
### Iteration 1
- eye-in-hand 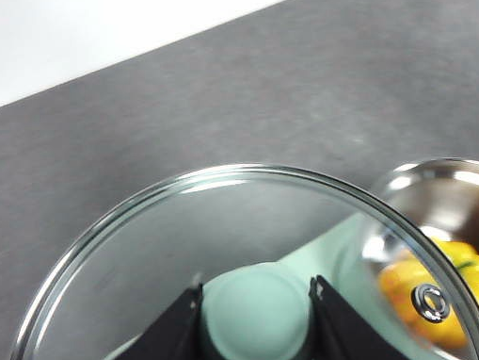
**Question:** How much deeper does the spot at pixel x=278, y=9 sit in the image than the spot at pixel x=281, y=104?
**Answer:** About 11.5 cm.


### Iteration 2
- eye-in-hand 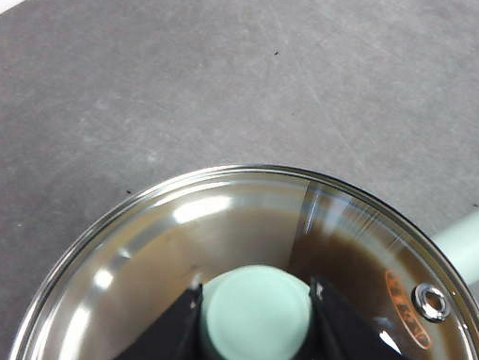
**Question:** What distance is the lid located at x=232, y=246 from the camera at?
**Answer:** About 17.1 cm.

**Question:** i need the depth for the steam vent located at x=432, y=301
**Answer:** About 14.7 cm.

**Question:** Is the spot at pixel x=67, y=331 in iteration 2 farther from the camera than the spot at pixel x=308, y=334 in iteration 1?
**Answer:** Yep.

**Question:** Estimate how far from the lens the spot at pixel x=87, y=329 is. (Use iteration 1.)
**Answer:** About 14.3 cm.

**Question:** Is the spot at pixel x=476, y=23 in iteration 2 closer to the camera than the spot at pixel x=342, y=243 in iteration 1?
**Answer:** Nope.

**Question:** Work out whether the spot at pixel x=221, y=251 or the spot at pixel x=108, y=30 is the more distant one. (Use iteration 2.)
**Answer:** The spot at pixel x=108, y=30.

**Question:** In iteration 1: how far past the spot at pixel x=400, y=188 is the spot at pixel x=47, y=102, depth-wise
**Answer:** About 24.3 cm.

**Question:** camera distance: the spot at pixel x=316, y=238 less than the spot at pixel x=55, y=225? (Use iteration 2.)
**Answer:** Yep.

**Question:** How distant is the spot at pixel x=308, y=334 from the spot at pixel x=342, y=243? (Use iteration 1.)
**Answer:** About 6.5 cm.

